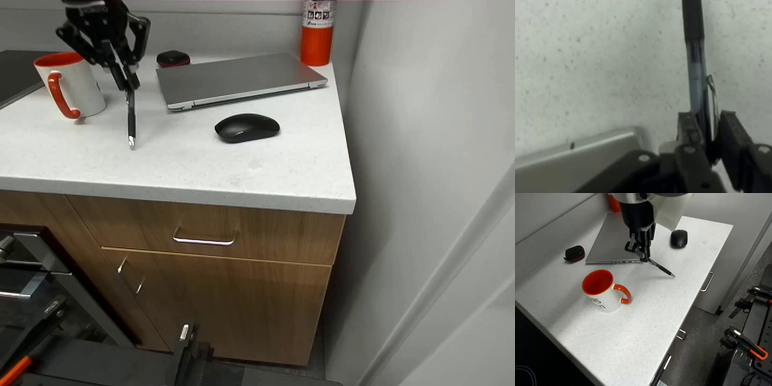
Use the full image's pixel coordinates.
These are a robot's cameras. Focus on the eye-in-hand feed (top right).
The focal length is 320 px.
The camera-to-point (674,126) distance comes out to 26 cm.
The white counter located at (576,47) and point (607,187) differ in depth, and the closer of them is point (607,187).
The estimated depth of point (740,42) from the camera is 23 cm.
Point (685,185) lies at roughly 10 cm from the camera.
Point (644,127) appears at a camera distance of 26 cm.
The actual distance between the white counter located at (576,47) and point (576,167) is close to 9 cm.
